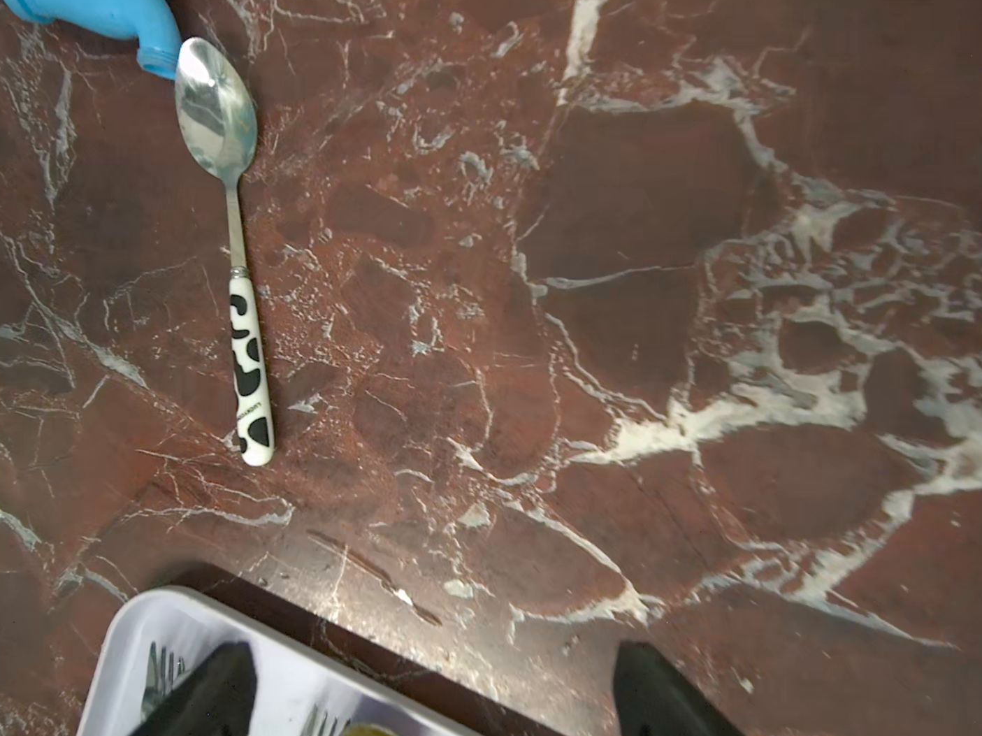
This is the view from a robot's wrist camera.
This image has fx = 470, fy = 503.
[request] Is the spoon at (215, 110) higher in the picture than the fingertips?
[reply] Yes
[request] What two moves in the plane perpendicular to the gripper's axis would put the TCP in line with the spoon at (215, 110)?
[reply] Left 10.0 cm, then up 10.2 cm
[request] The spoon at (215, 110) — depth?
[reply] 21.4 cm
